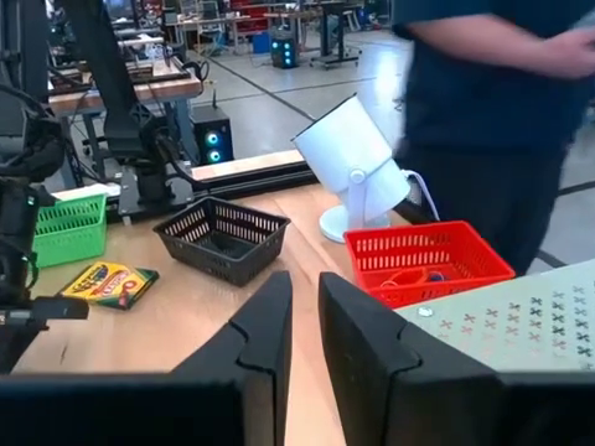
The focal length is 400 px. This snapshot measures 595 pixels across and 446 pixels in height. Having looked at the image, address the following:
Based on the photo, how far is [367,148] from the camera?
1.689 feet

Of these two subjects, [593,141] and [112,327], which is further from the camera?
[593,141]

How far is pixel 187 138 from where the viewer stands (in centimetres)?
220.2

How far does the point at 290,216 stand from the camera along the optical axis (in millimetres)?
654

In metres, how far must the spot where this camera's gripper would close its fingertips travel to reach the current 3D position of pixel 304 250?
0.456

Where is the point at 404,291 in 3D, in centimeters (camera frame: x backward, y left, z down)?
(-41.0, -10.6, 6.9)

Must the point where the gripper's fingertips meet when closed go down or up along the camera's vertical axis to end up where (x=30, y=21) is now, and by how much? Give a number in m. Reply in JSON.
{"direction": "up", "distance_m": 0.230}

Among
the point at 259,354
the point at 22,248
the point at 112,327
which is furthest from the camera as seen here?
the point at 112,327

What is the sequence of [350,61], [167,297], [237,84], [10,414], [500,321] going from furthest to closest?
[350,61] → [237,84] → [167,297] → [500,321] → [10,414]

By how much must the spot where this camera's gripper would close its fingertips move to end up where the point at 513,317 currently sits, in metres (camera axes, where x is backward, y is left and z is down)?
(-0.136, -0.124, 0.038)

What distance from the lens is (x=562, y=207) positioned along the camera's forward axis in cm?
237.0

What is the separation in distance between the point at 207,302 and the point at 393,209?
329mm

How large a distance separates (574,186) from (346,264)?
2650 millimetres

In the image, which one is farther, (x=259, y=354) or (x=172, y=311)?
(x=172, y=311)

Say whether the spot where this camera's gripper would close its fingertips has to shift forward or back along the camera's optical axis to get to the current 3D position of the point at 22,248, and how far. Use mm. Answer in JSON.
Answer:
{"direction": "forward", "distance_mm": 260}

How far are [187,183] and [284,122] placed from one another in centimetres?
341.4

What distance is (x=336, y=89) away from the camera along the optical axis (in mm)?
4771

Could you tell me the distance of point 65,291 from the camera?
0.488m

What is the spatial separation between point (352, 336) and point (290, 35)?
5988 mm

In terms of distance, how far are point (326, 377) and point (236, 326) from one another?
33.4cm

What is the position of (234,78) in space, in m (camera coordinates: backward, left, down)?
(-5.143, 0.816, -1.866)

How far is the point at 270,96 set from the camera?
4.881 meters

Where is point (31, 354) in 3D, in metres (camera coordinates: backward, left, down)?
(-0.410, 0.284, 0.141)

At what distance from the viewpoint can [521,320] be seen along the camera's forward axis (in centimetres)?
24.5

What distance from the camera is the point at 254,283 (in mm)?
504

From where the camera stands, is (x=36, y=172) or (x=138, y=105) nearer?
(x=36, y=172)

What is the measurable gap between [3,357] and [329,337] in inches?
15.88
